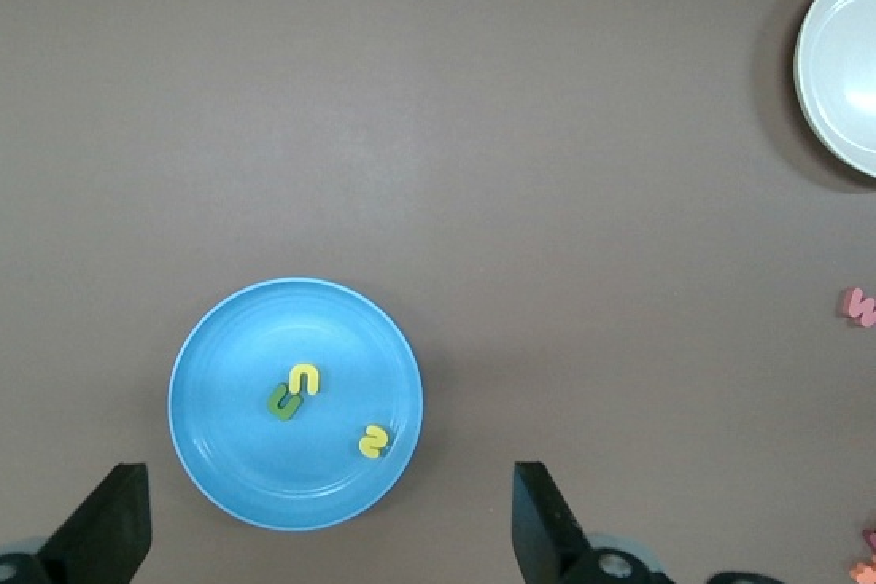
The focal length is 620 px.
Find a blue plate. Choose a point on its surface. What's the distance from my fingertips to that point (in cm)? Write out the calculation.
Where the fingertips would meet: at (333, 475), depth ≈ 16.4 cm
Blue plate: at (294, 473), depth ≈ 49.8 cm
Forward = object depth - fingertip depth = 49.8 - 16.4 = 33.4 cm
Right of the fingertips ≈ -5.2 cm
Down from the fingertips ≈ 12.5 cm
Straight-line distance = √(forward² + right² + down²) = √(33.4² + (-5.2)² + 12.5²) = 36.0 cm
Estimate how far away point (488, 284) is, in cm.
51.3
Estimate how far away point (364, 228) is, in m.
0.508
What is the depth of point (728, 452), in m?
0.522
